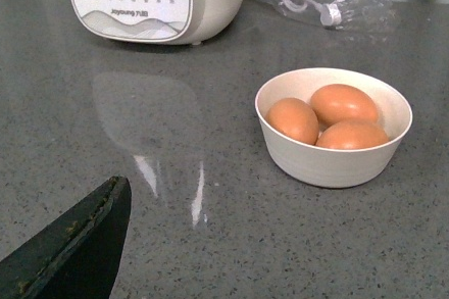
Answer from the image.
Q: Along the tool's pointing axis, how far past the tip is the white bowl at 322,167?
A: ~5.6 in.
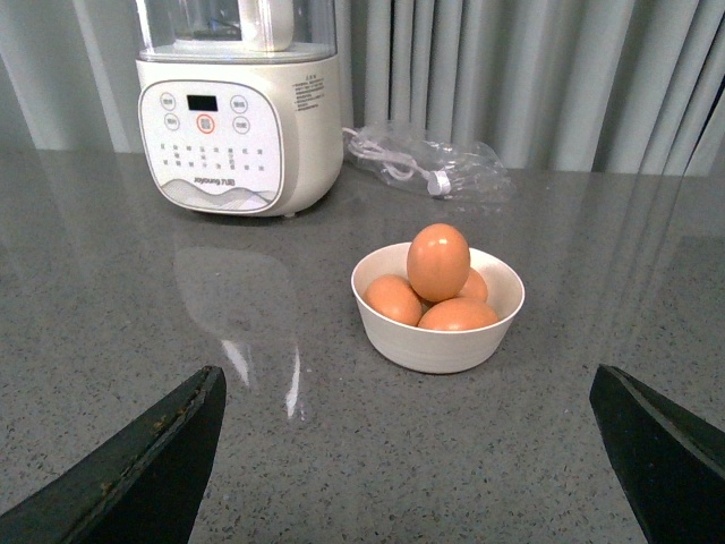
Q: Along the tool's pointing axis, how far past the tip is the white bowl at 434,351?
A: ~5.7 in.
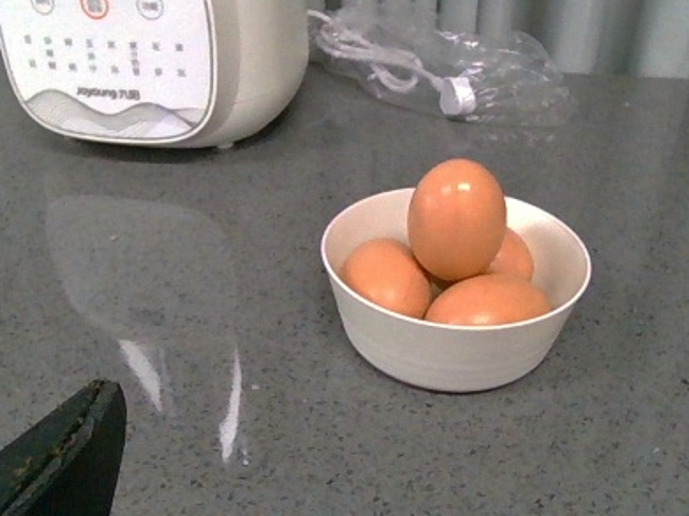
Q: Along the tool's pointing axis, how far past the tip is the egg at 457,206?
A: ~7.3 in.
